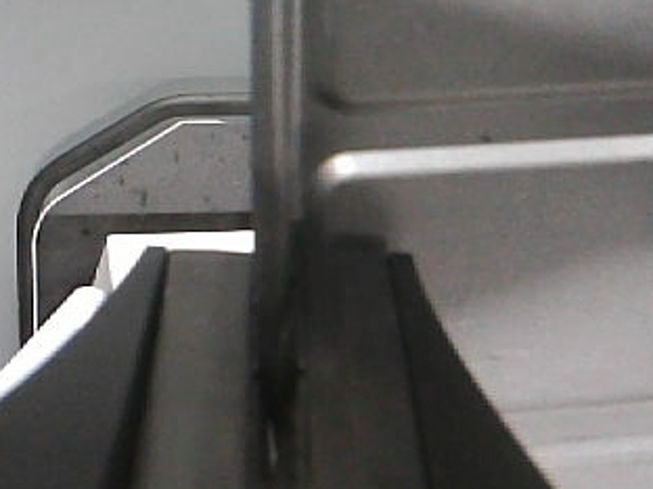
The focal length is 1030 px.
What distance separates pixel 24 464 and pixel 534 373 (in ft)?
0.374

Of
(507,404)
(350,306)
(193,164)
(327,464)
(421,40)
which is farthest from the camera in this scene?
(193,164)

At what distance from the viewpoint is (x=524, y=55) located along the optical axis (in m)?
0.148

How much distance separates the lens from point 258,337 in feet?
0.364

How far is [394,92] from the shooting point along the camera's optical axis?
0.143m

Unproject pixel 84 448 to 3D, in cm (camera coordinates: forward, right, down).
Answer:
(8.1, -1.9, 1.6)

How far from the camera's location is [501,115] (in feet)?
0.485

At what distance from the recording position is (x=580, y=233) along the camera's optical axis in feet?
0.533

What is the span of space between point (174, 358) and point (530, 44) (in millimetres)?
73

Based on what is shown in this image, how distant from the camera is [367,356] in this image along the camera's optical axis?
0.335 ft

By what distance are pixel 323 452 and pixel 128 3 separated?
0.872 m

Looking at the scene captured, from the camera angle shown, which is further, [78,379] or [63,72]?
[63,72]

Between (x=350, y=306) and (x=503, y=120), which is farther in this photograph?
(x=503, y=120)

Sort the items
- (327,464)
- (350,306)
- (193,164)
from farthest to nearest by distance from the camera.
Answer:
(193,164), (350,306), (327,464)

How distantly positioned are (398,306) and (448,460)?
0.093ft

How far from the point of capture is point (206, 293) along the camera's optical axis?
11.8cm

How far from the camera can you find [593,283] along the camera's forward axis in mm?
168

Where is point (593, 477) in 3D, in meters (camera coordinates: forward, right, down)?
(0.194, 0.047, 0.041)

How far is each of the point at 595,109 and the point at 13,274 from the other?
35.69 inches

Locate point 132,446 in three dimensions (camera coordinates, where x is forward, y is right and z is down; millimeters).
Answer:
(89, -16, 17)

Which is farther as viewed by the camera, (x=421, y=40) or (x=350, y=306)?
(x=421, y=40)

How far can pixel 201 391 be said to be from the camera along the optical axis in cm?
10.1
